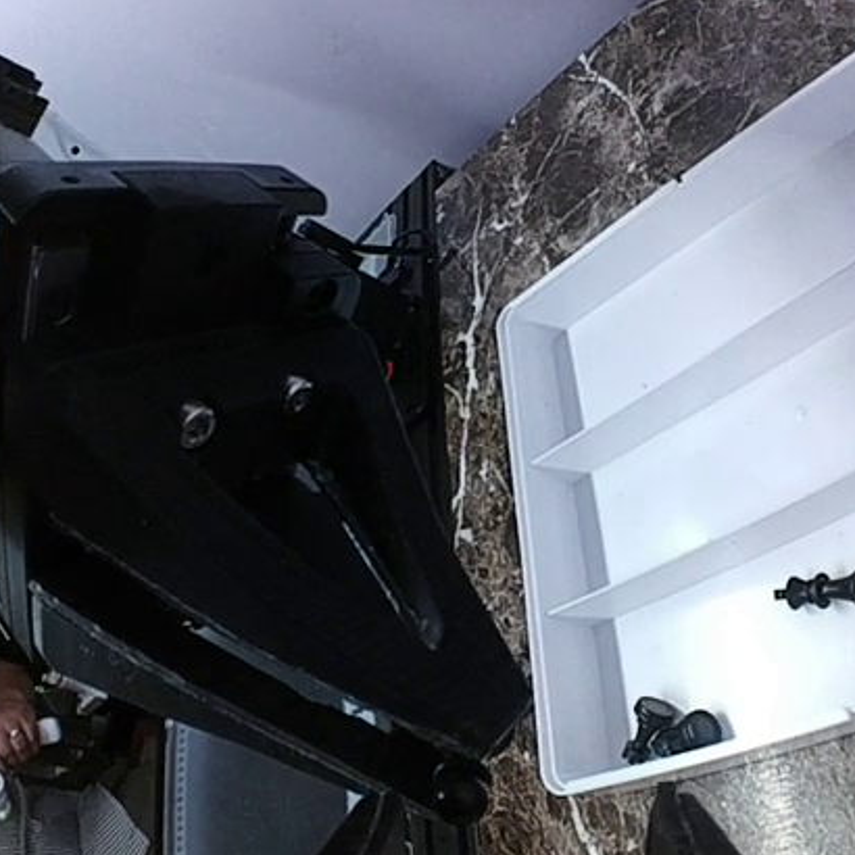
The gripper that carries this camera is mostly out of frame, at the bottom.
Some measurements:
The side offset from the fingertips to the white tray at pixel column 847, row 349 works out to 0.137m to the right.
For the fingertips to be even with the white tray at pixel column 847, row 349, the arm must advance 0.214m.
